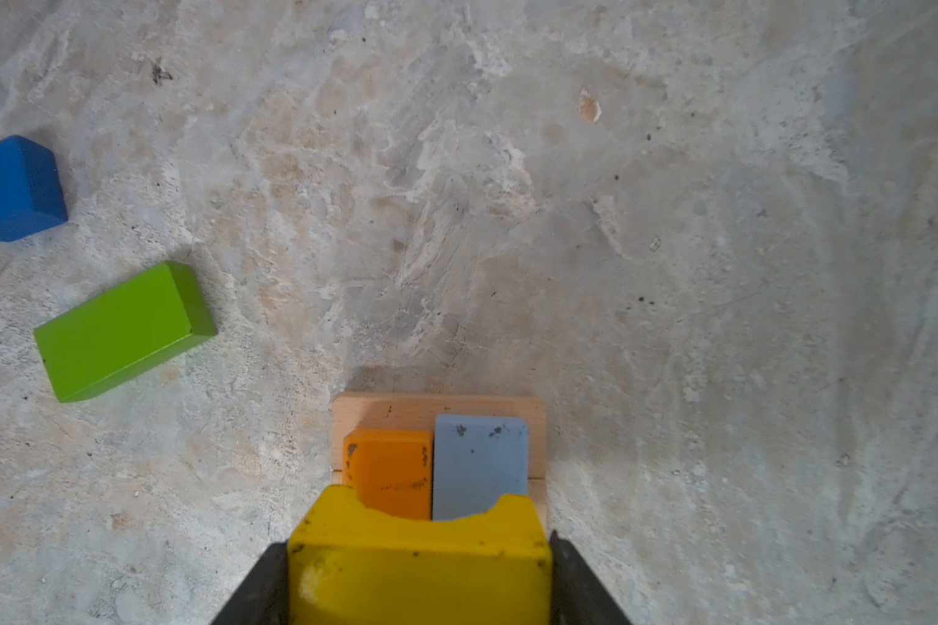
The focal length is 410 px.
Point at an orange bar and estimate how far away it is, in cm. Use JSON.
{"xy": [386, 456], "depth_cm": 13.3}
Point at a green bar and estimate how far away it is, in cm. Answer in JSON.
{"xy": [143, 322], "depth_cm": 15.6}
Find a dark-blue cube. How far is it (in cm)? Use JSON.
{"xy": [7, 173], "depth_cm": 16.3}
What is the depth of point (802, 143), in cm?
15.1
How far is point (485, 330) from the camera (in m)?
0.16
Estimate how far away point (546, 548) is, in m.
0.08
